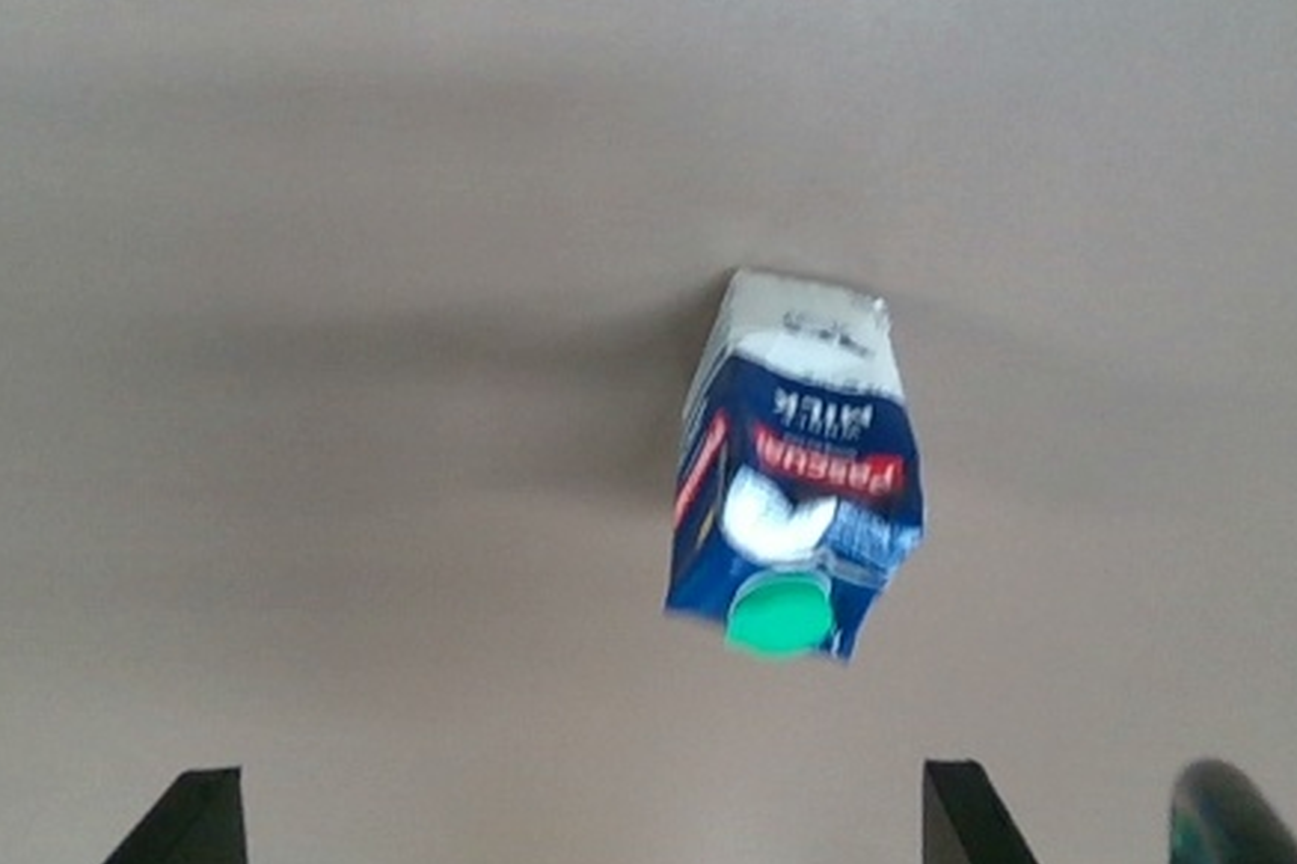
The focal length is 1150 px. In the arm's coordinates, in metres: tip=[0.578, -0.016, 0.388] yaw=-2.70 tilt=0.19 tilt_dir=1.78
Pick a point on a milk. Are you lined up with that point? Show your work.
Milk: at (790, 494)
Going straight down, the gripper lands at: (665, 244)
Gap right in the image ~ 0.045 m
Gap up in the image ~ -0.041 m
Image right, in the arm's axes = (cos(yaw), sin(yaw)) = (cos(-2.70), sin(-2.70)) = (-0.904, -0.427)
Image up, in the arm's axes = (-sin(yaw), cos(yaw)) = (0.427, -0.904)
Move = gap right * image right + gap up * image up = 0.045 * (-0.904, -0.427) + (-0.041) * (0.427, -0.904) = (-0.058, 0.018) m
Goal = tip + move = (0.578, -0.016) + (-0.058, 0.018) = (0.520, 0.002) m
Length of the move = sqrt((-0.058)**2 + 0.018**2) = 0.061 m
Lined up (within 0.02 m)? 0.061 >= 0.02, so no
